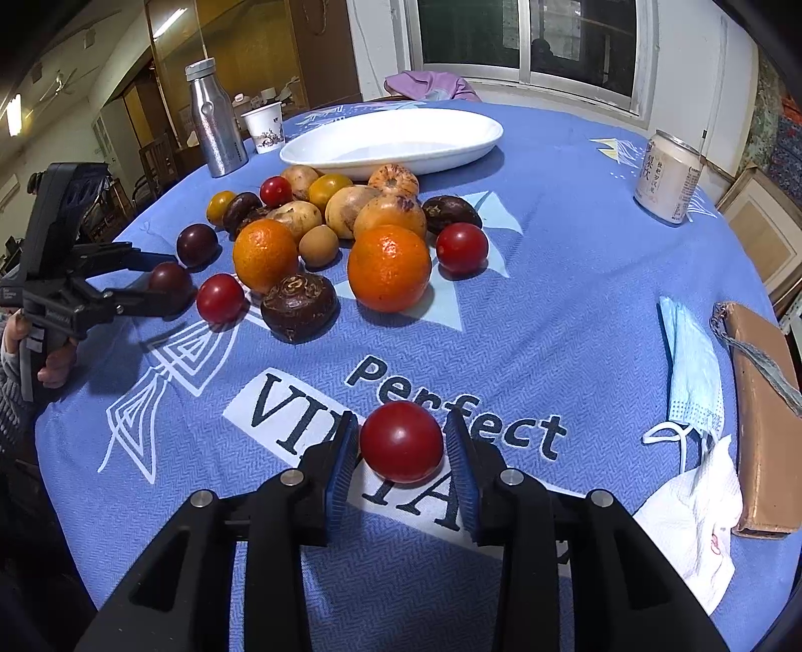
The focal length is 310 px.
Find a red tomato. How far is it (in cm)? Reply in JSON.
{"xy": [399, 438], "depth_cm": 10.1}
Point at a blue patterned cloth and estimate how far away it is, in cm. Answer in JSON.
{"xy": [550, 349], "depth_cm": 14.3}
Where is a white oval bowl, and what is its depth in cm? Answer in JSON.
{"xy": [421, 139], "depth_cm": 33.7}
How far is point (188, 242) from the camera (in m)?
0.205
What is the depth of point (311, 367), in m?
0.145
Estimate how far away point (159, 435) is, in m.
0.125
